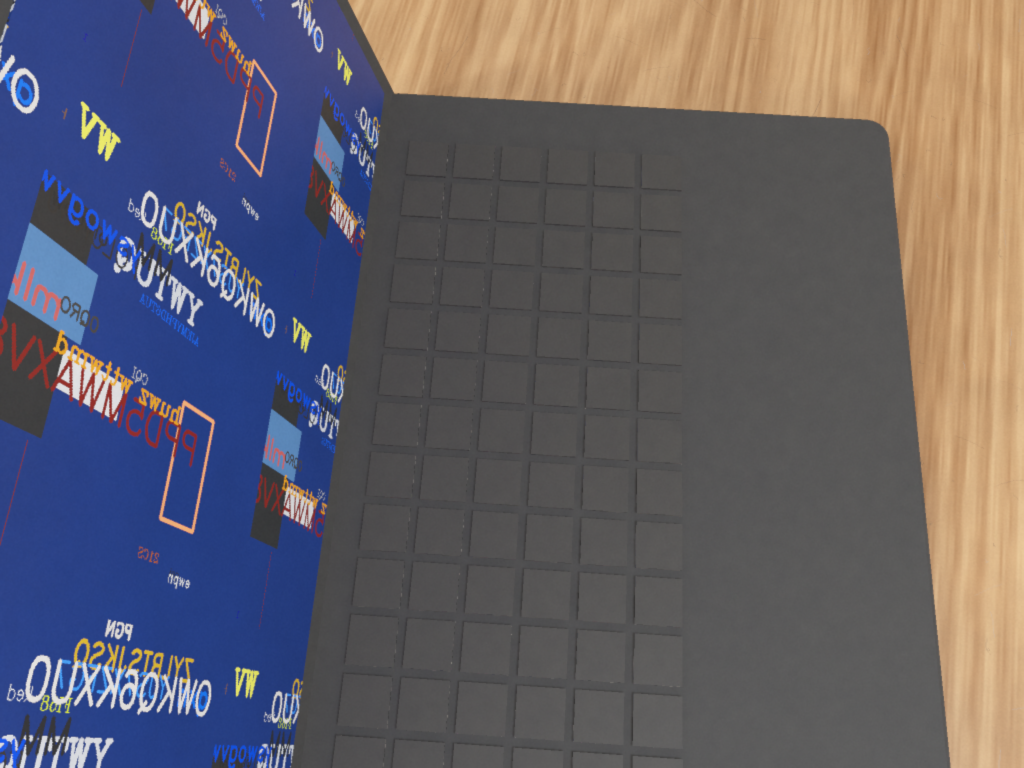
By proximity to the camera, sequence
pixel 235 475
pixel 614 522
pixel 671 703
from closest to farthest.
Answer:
pixel 235 475, pixel 671 703, pixel 614 522

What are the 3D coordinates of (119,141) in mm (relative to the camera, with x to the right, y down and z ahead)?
(-89, -55, 211)

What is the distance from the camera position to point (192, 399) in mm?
238

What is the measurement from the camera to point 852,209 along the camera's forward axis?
37.1 centimetres

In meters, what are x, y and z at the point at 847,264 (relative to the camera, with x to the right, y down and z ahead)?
(0.131, -0.047, 0.362)

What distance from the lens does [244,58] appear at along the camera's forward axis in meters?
0.267

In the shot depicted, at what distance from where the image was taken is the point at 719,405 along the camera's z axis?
1.118ft

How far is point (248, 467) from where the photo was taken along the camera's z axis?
0.871ft

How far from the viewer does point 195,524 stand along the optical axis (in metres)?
0.238

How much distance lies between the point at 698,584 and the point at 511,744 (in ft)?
0.268

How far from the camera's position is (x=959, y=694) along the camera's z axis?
0.316 metres

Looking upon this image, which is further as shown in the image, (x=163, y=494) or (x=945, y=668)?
(x=945, y=668)

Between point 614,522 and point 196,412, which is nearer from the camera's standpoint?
point 196,412

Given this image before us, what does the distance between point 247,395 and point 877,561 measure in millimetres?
217

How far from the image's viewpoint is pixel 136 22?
21.8 cm

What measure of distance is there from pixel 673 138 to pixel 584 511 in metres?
0.162

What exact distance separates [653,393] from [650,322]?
2.9 cm
